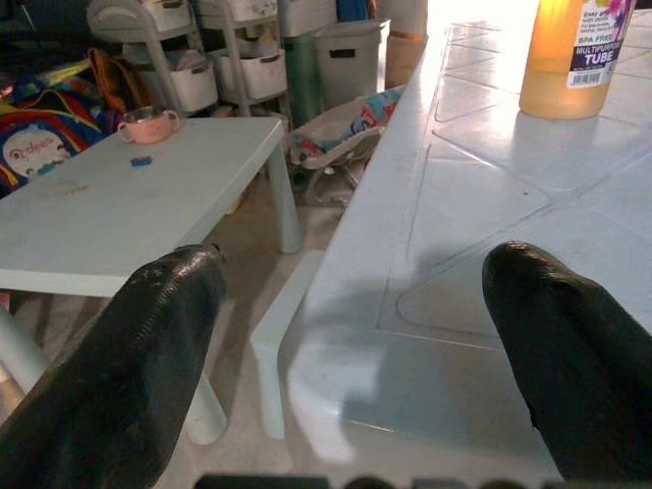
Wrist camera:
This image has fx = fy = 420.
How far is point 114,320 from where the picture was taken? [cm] 6.6 cm
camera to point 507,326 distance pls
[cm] 9.0 cm
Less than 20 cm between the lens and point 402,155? no
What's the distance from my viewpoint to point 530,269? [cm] 8.1 cm
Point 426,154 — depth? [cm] 24.2 cm
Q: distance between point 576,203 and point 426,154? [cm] 8.6 cm
